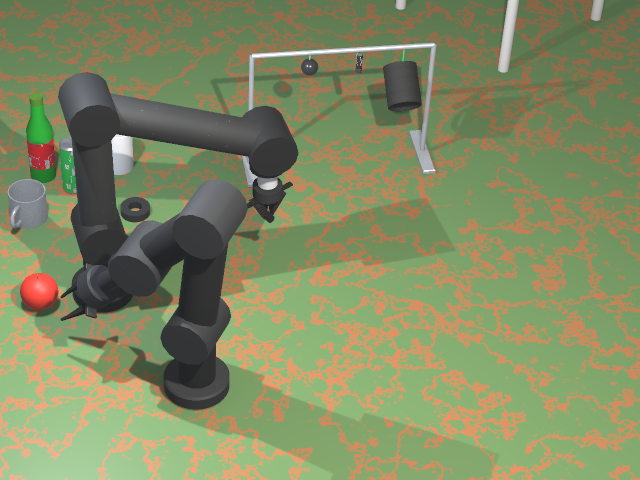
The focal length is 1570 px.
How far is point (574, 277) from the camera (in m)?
3.52
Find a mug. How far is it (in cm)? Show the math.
Position in the image: (402, 86)
Opposite edges: (385, 88), (418, 84)
Span in pixels = √((418 - 385)² + (88 - 84)²) = 33 px
True span ≈ 7.6 cm
Distance = focal length × true span / span in pixels = 1570 × 7.6 / 33 = 361.6 cm
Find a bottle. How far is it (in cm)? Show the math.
Position in the image: (40, 142)
Opposite edges: (27, 138), (52, 136)
Span in pixels = √((52 - 27)² + (138 - 136)²) = 25 px
True span ≈ 5.7 cm
Distance = focal length × true span / span in pixels = 1570 × 5.7 / 25 = 358.0 cm
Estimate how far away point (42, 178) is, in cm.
367.5
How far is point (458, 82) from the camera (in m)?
4.06
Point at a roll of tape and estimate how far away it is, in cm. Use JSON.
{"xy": [135, 214], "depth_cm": 358.7}
